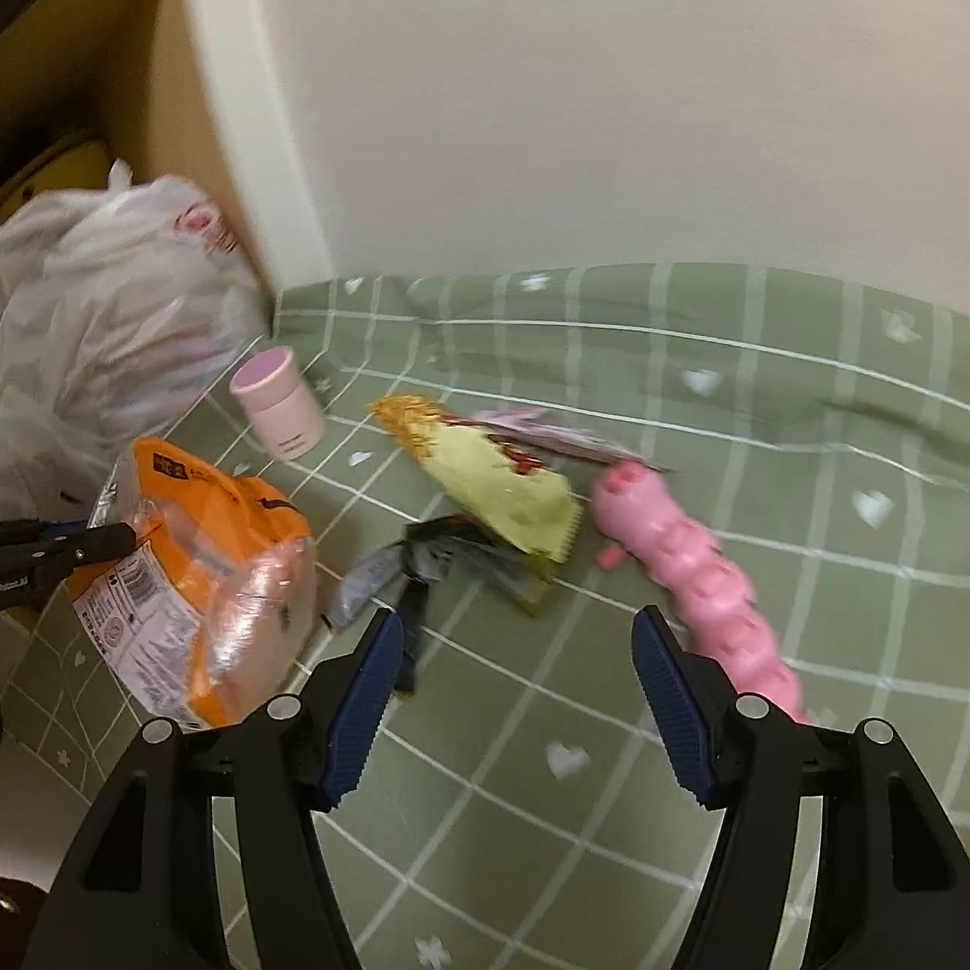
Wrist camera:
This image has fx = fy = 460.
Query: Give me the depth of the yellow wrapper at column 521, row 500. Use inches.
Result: Around 8.3 in.
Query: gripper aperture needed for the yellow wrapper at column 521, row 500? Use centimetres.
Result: Around 3.6 cm.
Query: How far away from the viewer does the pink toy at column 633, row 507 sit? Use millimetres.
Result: Around 195 mm.
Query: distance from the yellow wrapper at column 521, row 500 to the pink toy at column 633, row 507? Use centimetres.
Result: Around 5.0 cm.
